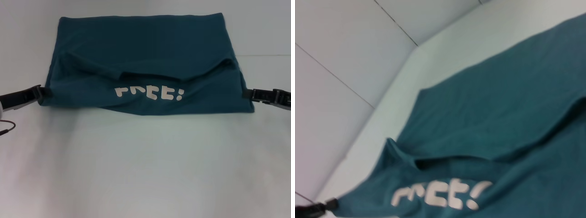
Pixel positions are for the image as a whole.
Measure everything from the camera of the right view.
depth from camera for the pale panelled wall at pixel x=350, y=54
Answer:
1.005 meters
depth from camera for point x=478, y=23
Answer:
0.869 meters
depth from camera for point x=537, y=178
Answer:
0.330 meters
depth from camera for point x=412, y=52
Answer:
1.199 meters
depth from camera for point x=457, y=14
Answer:
1.045 meters
depth from camera for the shirt at pixel x=499, y=114
Answer:
0.466 meters
Now determine: point x=336, y=12 or point x=561, y=111, which is farther from the camera?
Answer:
Point x=336, y=12
